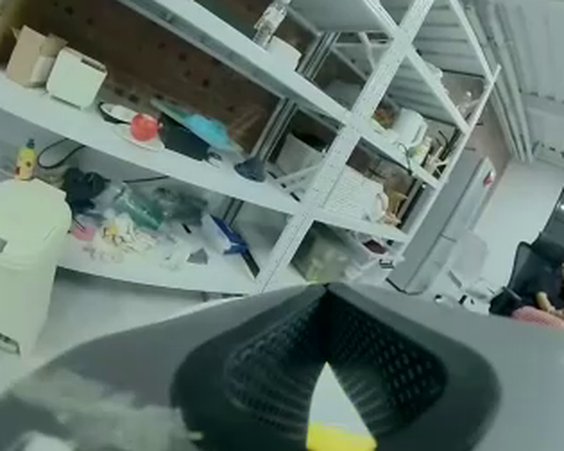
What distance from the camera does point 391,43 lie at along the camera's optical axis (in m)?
0.83

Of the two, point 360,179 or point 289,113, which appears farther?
point 289,113

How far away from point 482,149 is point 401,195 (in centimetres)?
254.3

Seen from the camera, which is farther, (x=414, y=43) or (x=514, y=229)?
(x=514, y=229)

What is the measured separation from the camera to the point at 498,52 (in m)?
1.61

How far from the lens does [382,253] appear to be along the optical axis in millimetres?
1512

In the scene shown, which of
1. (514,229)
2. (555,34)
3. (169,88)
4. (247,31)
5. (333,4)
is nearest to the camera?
(247,31)

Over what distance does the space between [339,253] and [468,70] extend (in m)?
1.47

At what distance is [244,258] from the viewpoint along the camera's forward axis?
4.248ft

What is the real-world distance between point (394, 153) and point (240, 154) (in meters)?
0.72

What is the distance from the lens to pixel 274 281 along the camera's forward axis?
121.9 cm

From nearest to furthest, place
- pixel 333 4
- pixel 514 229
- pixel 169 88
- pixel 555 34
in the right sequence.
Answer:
pixel 333 4, pixel 169 88, pixel 555 34, pixel 514 229

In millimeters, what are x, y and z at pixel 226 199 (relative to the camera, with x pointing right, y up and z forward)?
(-309, 137, 1516)

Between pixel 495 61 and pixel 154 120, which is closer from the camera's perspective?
pixel 154 120

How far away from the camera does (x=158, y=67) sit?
104.4cm

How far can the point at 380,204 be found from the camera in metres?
1.40

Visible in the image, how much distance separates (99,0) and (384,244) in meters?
1.90

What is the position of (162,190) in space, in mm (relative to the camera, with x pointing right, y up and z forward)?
(-518, 132, 1140)

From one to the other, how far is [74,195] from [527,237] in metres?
5.56

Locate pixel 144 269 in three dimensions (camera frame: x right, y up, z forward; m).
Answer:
(-0.463, -0.163, 0.912)

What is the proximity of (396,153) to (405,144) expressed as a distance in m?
0.23

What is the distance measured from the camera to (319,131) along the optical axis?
1606 millimetres

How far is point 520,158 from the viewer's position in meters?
3.55
